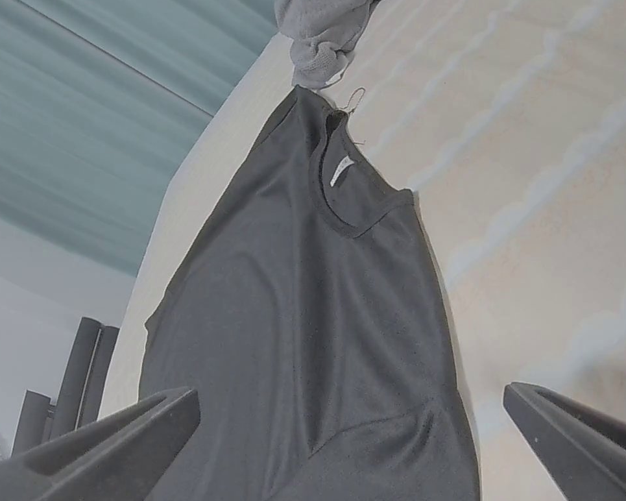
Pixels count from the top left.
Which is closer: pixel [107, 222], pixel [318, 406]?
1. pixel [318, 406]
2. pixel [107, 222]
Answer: 1. pixel [318, 406]
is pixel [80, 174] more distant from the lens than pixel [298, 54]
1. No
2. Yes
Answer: 2. Yes
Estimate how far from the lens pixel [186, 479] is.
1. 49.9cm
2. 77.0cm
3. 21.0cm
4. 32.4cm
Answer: 4. 32.4cm
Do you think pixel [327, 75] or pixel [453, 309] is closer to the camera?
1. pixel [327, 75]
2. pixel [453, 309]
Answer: 2. pixel [453, 309]
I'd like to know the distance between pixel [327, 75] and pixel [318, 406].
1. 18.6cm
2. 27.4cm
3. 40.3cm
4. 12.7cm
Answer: 3. 40.3cm
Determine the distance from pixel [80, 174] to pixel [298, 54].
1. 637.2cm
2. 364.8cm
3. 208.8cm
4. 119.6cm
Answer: 3. 208.8cm
